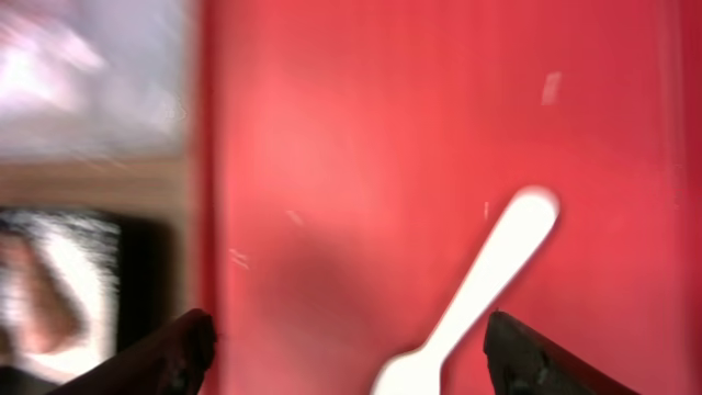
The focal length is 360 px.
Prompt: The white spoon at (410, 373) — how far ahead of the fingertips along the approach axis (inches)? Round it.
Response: 3 in.

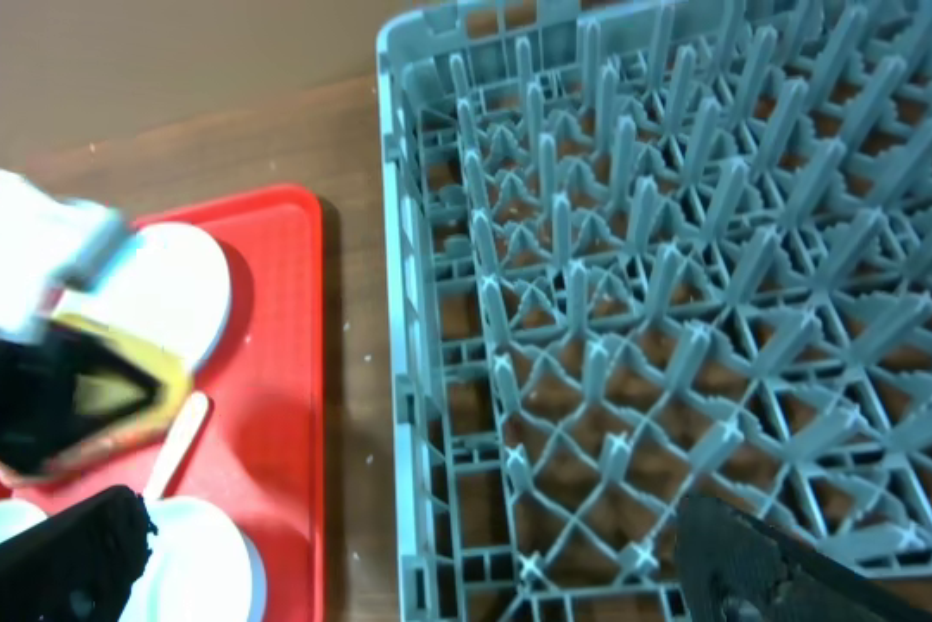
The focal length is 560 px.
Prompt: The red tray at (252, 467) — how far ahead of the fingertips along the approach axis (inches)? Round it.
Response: 10 in.

